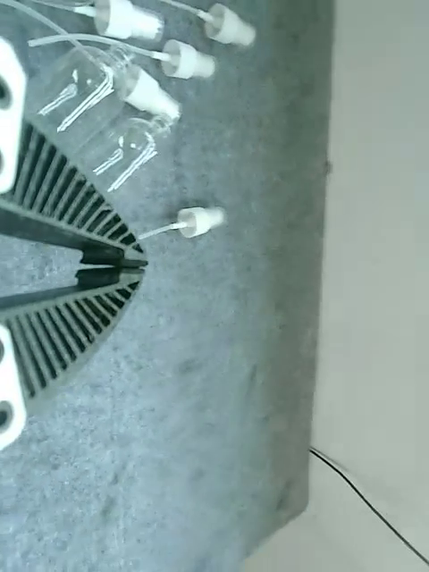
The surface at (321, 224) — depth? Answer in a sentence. The distance from the camera to the surface at (321, 224) comes out to 482 mm.
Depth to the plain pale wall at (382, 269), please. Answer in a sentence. The camera depth at the plain pale wall at (382, 269) is 451 mm.
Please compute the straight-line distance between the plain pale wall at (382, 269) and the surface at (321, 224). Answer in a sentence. The estimated distance from the surface at (321, 224) to the plain pale wall at (382, 269) is 88 mm.
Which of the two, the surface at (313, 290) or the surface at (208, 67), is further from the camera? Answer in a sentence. Given the surface at (313, 290) and the surface at (208, 67), the farther one from the lens is the surface at (313, 290).
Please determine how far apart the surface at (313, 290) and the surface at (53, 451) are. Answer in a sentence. Taking depth into account, the surface at (313, 290) and the surface at (53, 451) are 337 mm apart.
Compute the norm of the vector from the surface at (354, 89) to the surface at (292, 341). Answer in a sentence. distance from the surface at (354, 89) to the surface at (292, 341) is roughly 286 mm
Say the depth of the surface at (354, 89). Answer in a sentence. Seen from the camera, the surface at (354, 89) lies at a depth of 433 mm.
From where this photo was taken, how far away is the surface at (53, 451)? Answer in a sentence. The camera depth at the surface at (53, 451) is 287 mm.
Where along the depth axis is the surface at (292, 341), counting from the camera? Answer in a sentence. In camera coordinates, the surface at (292, 341) has a depth of 484 mm.
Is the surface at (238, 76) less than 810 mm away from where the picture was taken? yes
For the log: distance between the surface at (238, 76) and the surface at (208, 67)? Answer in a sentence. The actual distance between the surface at (238, 76) and the surface at (208, 67) is close to 52 mm.
